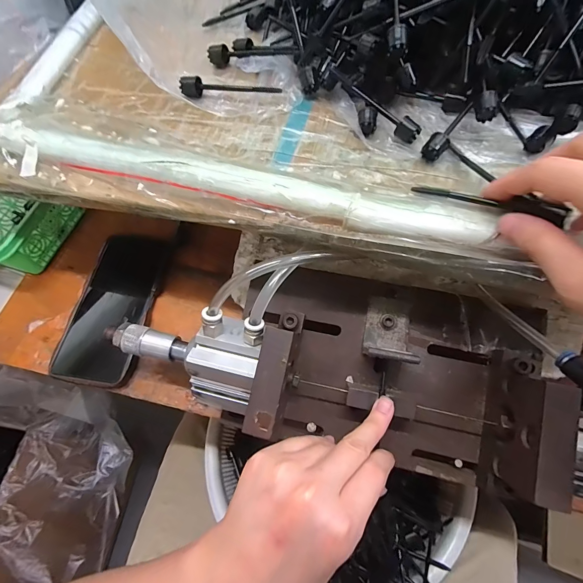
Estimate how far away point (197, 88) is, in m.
0.27
